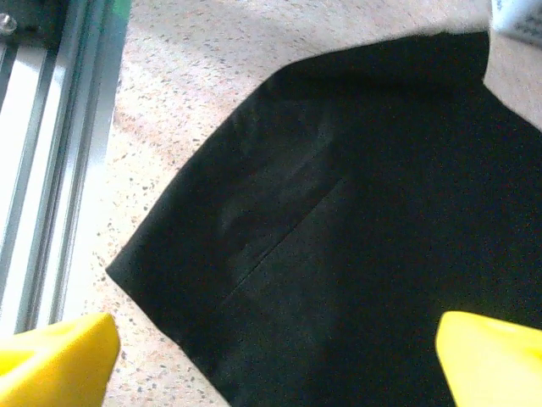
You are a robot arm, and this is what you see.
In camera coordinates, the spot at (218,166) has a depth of 27 cm.
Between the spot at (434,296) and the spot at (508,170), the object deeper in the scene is the spot at (508,170).
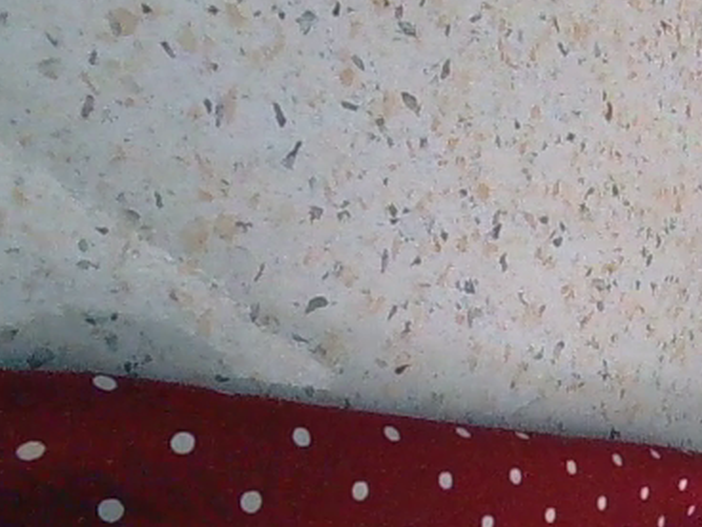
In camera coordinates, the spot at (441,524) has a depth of 13 cm.
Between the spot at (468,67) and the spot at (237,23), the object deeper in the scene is the spot at (468,67).
